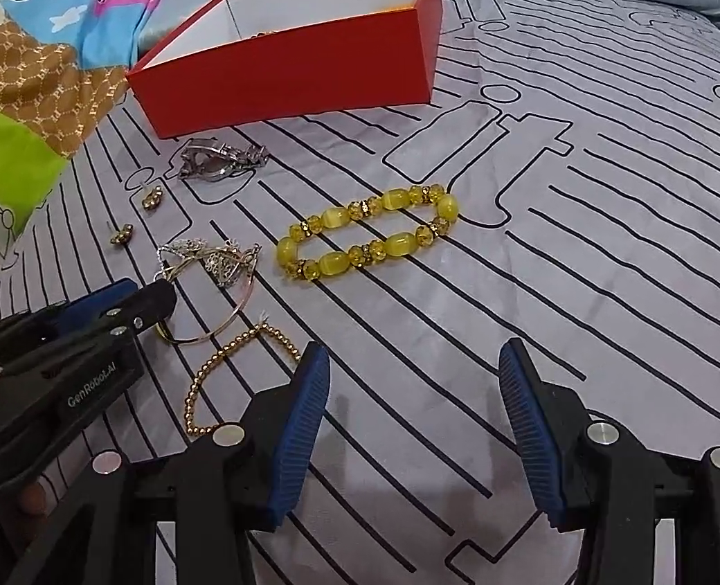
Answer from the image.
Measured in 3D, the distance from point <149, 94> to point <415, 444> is 0.301 metres.
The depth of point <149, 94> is 0.276 metres.
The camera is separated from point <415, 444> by 0.148 metres.
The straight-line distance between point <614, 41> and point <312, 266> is 0.297 metres.
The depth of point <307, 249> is 0.210 metres.
